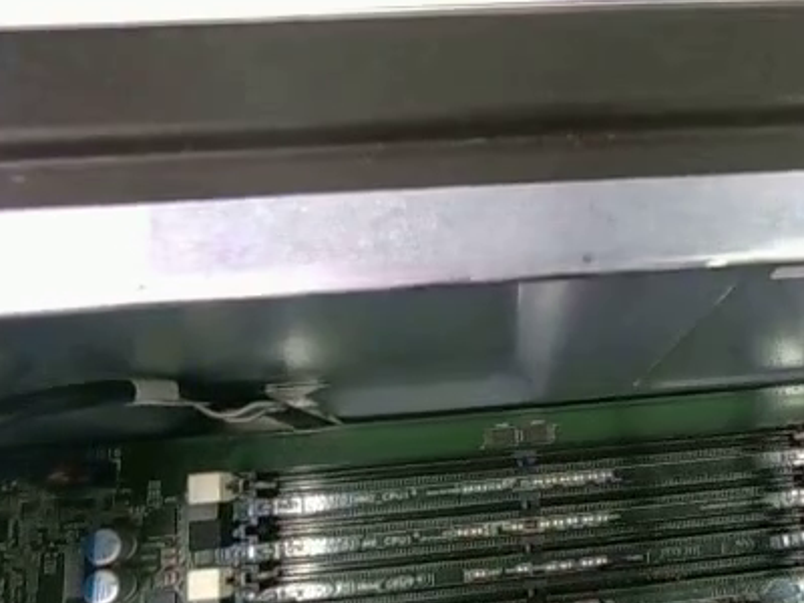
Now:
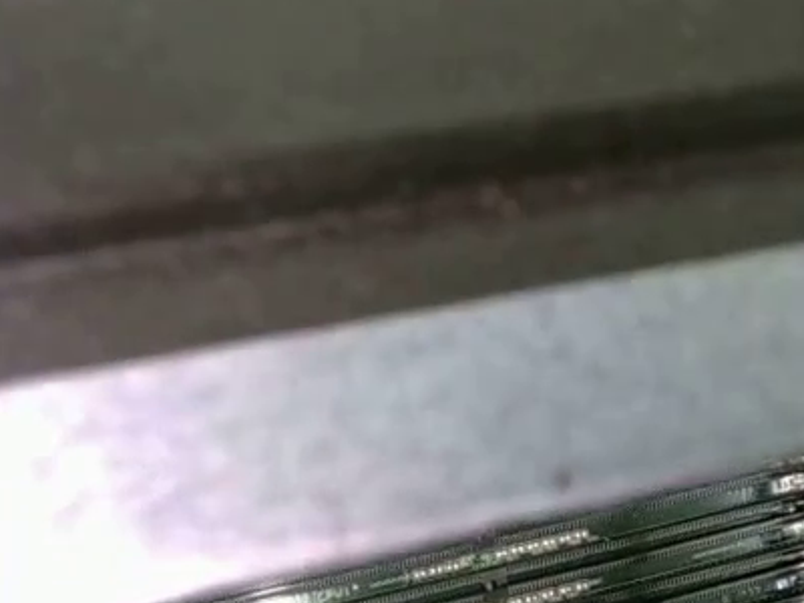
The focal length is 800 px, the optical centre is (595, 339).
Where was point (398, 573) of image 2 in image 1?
[451, 486]
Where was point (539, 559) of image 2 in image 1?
[568, 490]
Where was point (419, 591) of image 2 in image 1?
[465, 502]
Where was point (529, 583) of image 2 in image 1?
[557, 508]
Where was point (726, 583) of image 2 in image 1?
[725, 532]
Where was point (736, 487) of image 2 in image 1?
[745, 450]
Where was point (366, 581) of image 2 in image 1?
[424, 489]
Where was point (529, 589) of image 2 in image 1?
[557, 513]
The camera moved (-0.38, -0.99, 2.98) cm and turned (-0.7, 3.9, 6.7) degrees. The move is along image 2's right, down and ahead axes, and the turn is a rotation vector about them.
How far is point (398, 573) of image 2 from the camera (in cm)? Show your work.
Same point in image 1: (451, 486)
Lens distortion: small
Corrected for the turn = (451, 486) rotated by (0.7, -3.9, -6.7) degrees = (412, 497)
Parallax in y = 497 − 573 = -76 px
Pixels from centre = 497 − 339 = 158 px
Depth = (focal length × move down − pixels from centre × move ahead) ÷ parallax = (800 × (-0.99) − 158 × 2.98) ÷ (-76) = (-792 − 470.84) ÷ (-76) = -1262.84 ÷ (-76) = 16.6 cm
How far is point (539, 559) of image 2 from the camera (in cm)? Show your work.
Same point in image 1: (568, 490)
Lens distortion: small
Corrected for the turn = (568, 490) rotated by (0.7, -3.9, -6.7) degrees = (531, 486)
Parallax in y = 486 − 559 = -73 px
Pixels from centre = 486 − 339 = 147 px
Depth = (focal length × move down − pixels from centre × move ahead) ÷ parallax = (800 × (-0.99) − 147 × 2.98) ÷ (-73) = (-792 − 438.06) ÷ (-73) = -1230.06 ÷ (-73) = 16.9 cm
